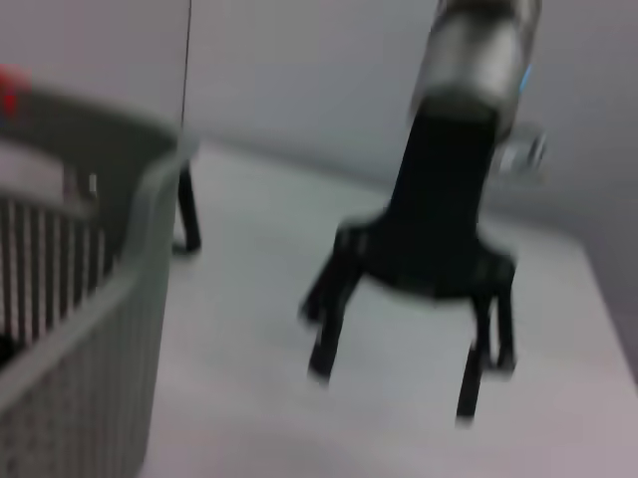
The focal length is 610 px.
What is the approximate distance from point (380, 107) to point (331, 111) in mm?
70

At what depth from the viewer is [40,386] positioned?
0.207 meters

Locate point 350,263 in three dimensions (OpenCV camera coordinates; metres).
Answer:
(0.020, 0.011, 0.323)

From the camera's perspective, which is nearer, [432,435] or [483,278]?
[483,278]

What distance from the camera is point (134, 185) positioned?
33.0 centimetres

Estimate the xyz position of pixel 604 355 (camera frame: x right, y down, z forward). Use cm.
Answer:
(27.0, 10.4, 56.8)

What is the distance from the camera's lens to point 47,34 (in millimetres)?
579

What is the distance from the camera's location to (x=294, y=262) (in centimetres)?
62.2

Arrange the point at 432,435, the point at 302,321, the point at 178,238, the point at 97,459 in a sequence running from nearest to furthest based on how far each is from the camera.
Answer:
1. the point at 97,459
2. the point at 432,435
3. the point at 302,321
4. the point at 178,238

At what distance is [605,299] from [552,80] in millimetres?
341

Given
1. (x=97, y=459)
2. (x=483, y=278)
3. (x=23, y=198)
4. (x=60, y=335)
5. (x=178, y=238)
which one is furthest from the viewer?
(x=178, y=238)

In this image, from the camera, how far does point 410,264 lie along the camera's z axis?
0.315 meters

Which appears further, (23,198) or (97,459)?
(23,198)

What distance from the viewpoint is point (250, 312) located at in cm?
52.6

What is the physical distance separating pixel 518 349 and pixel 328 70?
0.485m

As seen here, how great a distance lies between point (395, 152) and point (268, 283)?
39.4cm

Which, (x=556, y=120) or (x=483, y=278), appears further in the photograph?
(x=556, y=120)

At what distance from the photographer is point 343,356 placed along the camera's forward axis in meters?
0.493

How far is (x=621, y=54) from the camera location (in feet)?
2.582

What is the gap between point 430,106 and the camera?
13.49 inches

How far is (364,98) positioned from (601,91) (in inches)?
12.30

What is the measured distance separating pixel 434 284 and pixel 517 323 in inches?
12.60

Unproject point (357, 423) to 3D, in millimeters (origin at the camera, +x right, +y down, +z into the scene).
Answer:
(31, 126, 426)
